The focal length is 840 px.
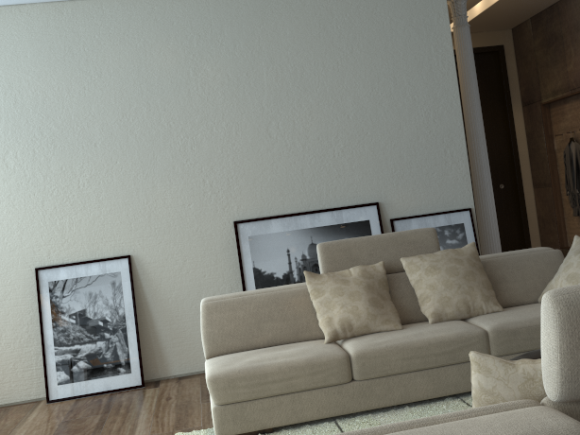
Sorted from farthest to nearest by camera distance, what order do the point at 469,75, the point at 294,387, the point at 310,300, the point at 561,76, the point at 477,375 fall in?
the point at 561,76, the point at 469,75, the point at 310,300, the point at 294,387, the point at 477,375

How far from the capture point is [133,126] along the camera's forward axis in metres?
6.62

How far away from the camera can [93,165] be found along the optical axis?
6.58 meters

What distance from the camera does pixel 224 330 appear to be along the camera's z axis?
5.05m

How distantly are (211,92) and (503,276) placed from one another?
9.16ft

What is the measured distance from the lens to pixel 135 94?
6.62 m

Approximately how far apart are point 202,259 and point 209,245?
0.12m

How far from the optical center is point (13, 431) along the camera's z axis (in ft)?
18.4

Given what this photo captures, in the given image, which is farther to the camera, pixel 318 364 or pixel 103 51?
pixel 103 51

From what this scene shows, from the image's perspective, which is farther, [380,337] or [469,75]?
[469,75]

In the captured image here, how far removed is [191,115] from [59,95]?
1.00 metres

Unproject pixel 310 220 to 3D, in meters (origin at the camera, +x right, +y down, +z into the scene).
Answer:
(0.17, 0.03, 6.74)

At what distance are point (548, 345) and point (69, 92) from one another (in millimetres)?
5383

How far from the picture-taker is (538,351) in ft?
12.9

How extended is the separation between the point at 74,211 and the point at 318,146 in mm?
1960

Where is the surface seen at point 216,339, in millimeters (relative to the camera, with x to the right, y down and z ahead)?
(-425, 716, 5021)

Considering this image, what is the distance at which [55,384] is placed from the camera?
6.39m

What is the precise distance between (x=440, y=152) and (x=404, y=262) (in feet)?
6.39

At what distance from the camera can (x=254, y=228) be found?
6.69 meters

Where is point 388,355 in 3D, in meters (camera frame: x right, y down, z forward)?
(0.54, 0.75, 4.58)

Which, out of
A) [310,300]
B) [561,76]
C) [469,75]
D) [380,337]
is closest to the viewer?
[380,337]

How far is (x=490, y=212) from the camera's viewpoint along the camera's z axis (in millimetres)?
7368

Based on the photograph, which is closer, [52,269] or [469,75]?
[52,269]
